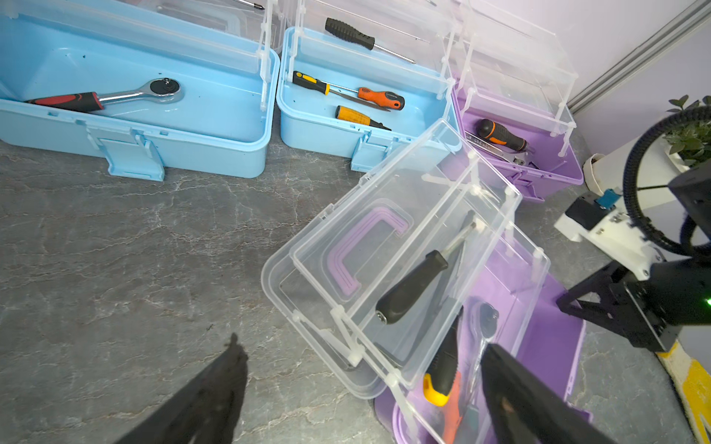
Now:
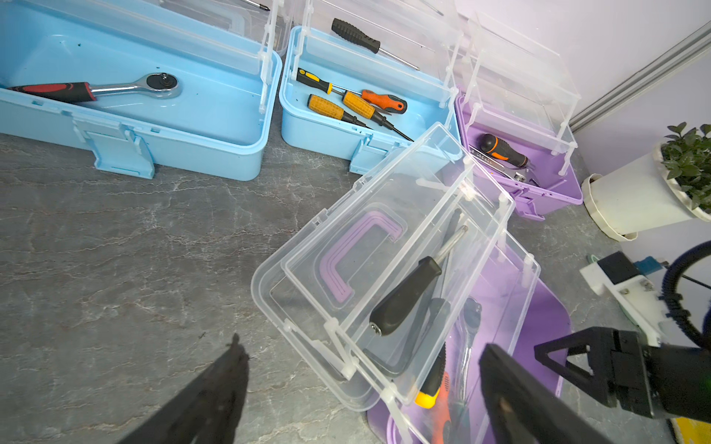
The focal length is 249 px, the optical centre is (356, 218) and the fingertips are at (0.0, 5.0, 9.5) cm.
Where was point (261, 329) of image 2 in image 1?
[266, 319]
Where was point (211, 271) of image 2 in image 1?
[215, 266]
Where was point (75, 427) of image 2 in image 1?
[95, 416]
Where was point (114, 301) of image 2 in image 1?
[125, 298]
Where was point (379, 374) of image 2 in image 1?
[385, 361]
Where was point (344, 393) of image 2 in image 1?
[350, 380]
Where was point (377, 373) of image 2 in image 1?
[383, 360]
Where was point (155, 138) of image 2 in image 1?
[164, 141]
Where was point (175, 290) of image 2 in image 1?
[182, 285]
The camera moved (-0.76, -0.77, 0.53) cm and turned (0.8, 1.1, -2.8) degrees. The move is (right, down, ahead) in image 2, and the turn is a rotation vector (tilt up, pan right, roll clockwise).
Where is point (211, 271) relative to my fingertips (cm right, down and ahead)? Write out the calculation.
Match in image 1: (215, 266)
Lens distortion: small
Without the rotation = (215, 266) rotated by (-0.8, -1.1, 2.8) degrees = (206, 263)
Shift in y = 263 − 271 = -8 px, too small to triangulate
Depth by eye ≈ 26.5 cm
Right of the camera ≈ -15.5 cm
Down from the camera ≈ 5.2 cm
Offset = (right, down, depth) − fingertips = (-15.5, 5.2, 26.5) − (0.0, 5.0, 9.5) = (-15.5, 0.2, 17.0) cm
Between the fingers? no
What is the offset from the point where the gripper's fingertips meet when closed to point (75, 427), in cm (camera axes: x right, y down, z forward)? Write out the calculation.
Match in image 1: (95, 416)
Lens distortion: small
Without the rotation = (95, 416) rotated by (-0.8, -1.1, 2.8) degrees = (72, 412)
Shift in y = 412 − 427 = -15 px
Pixels from centre = 412 − 218 = 194 px
Depth = (focal length × move down − pixels from centre × move ahead) ÷ shift = (249 × (-0.77) − 194 × 0.53) ÷ (-15) = (-191.73 − 102.82) ÷ (-15) = -294.55 ÷ (-15) = 19.6 cm
Right of the camera ≈ -22.3 cm
Down from the camera ≈ 15.4 cm
Offset = (right, down, depth) − fingertips = (-22.3, 15.4, 19.6) − (0.0, 5.0, 9.5) = (-22.3, 10.4, 10.1) cm
Between the fingers? no
